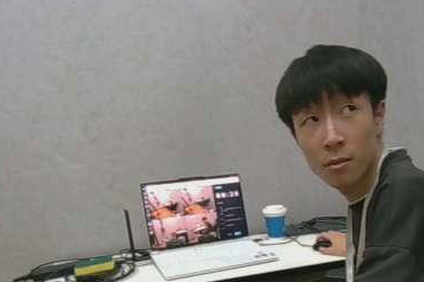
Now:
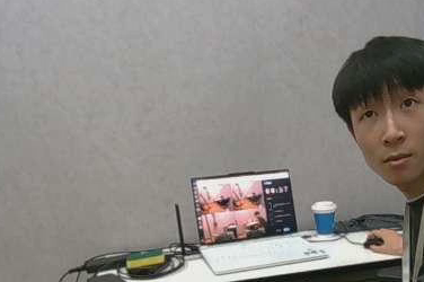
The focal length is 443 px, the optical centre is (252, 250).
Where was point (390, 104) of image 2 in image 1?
[330, 110]
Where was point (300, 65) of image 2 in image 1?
[248, 72]
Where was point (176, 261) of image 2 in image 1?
[126, 267]
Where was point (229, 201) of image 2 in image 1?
[178, 206]
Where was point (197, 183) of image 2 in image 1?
[147, 188]
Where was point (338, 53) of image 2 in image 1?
[284, 60]
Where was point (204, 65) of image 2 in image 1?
[152, 70]
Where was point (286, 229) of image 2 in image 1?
[238, 233]
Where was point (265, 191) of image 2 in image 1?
[216, 195]
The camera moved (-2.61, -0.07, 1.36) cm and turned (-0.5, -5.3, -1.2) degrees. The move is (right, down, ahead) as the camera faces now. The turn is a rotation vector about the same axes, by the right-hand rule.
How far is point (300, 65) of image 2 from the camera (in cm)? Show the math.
In image 1: (248, 72)
Lens distortion: small
Corrected for the turn = (248, 72) rotated by (0.5, 5.3, 1.2) degrees = (293, 67)
Parallax in x = 293 - 300 = -7 px, too small to triangulate
Depth by eye ≈ 161.3 cm
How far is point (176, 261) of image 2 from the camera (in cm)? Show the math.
In image 1: (126, 267)
Lens distortion: small
Corrected for the turn = (126, 267) rotated by (0.5, 5.3, 1.2) degrees = (169, 261)
Parallax in x = 169 - 176 = -7 px, too small to triangulate
Depth by eye ≈ 138.9 cm
